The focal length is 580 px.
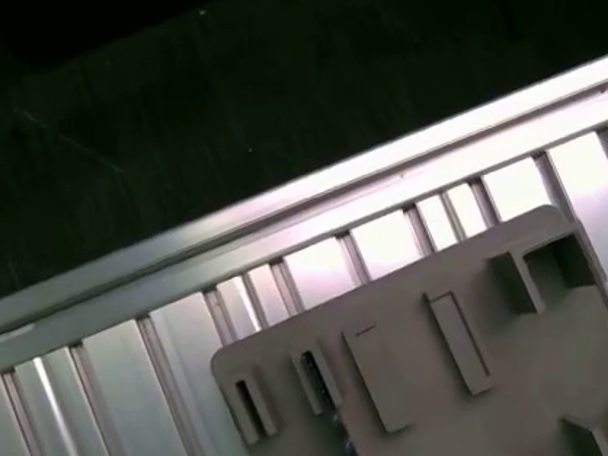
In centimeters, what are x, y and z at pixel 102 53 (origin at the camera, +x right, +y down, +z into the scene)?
(-38.8, -33.7, 118.1)

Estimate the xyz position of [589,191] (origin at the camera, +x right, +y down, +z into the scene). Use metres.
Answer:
(0.159, -0.021, 0.308)

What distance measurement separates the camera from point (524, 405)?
29.0 cm

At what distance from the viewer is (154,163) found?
1.13 metres

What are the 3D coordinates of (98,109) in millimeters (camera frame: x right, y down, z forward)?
(-393, -224, 1164)

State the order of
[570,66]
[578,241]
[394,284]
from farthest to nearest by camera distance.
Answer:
[570,66]
[394,284]
[578,241]

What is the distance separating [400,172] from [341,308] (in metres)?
0.08

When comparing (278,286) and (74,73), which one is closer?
(278,286)

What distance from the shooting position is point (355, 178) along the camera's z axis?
1.049 feet

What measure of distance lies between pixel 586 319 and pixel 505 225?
0.220 feet

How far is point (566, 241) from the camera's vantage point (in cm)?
27.5

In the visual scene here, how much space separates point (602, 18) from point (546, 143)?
984 millimetres

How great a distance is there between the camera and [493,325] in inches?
11.70

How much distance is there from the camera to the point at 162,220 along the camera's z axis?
1.11 metres

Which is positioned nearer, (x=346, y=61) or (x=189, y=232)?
(x=189, y=232)

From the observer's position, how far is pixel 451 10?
1140 mm

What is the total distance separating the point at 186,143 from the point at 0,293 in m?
0.45

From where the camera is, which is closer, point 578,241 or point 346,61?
point 578,241

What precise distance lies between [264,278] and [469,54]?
0.95 m

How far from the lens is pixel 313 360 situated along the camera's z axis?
0.28 m

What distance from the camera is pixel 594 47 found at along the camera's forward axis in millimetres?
1102

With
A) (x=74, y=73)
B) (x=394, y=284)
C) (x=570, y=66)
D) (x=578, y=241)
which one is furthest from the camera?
(x=74, y=73)

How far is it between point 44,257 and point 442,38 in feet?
2.85
